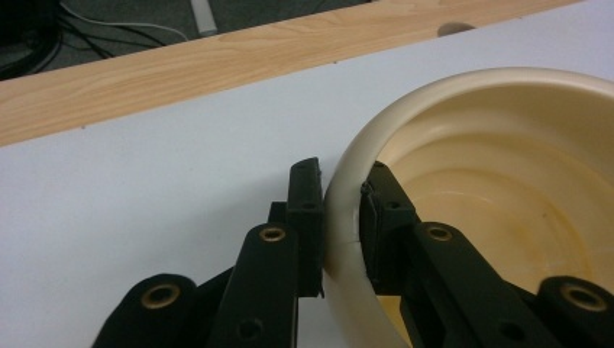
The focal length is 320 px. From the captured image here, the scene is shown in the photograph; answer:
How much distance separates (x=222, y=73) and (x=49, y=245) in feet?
0.601

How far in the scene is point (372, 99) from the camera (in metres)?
0.245

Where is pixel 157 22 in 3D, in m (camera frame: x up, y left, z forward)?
(0.630, 0.621, 1.292)

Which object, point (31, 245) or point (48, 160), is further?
point (48, 160)

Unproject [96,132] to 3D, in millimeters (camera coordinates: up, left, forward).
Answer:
(30, 150, 222)

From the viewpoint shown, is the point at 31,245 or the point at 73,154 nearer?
the point at 31,245

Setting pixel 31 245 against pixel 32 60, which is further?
pixel 32 60

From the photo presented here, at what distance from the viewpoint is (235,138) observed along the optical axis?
0.732 feet

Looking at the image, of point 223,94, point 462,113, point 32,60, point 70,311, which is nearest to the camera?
point 462,113

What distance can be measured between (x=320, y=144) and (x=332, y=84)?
0.196ft

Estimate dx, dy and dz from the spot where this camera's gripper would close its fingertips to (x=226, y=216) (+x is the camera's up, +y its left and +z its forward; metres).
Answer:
(-0.018, 0.059, 0.079)

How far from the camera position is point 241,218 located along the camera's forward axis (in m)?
0.192

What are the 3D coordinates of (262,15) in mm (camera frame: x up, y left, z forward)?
(675, 188, 1324)

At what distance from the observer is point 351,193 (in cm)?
7.8

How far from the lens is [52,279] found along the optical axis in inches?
6.75

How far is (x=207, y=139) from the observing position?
22.1 centimetres

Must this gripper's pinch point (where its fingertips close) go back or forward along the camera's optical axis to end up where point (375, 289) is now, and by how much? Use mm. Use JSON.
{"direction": "back", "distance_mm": 44}

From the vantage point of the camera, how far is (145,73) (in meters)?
0.281

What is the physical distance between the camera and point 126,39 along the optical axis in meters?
1.234

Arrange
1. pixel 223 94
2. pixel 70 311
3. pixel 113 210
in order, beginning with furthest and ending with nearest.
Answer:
pixel 223 94
pixel 113 210
pixel 70 311

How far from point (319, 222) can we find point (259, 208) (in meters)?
0.132

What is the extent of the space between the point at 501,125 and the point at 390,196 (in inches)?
2.16

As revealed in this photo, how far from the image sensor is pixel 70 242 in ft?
0.598

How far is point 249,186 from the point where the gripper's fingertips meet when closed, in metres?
0.102

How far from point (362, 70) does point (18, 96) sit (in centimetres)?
29.0

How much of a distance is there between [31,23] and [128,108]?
130.3 centimetres

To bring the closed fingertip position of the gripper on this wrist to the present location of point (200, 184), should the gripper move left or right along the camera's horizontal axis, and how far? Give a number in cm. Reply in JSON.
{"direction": "left", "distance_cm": 7.9}
